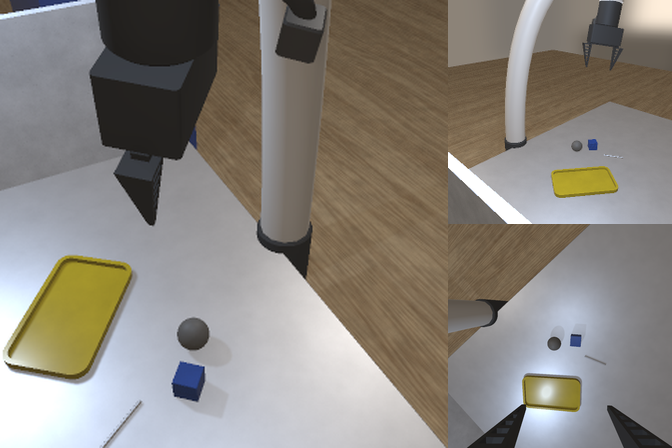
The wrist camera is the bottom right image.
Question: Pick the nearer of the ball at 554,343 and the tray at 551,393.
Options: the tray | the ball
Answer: the ball

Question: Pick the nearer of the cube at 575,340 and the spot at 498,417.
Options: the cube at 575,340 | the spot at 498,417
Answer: the cube at 575,340

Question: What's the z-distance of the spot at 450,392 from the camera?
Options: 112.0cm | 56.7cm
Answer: 56.7cm

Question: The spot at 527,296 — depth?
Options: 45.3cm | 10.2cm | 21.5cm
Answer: 45.3cm

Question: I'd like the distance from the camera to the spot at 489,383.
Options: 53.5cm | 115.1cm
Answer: 53.5cm

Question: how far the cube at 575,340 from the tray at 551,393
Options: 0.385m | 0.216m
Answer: 0.216m

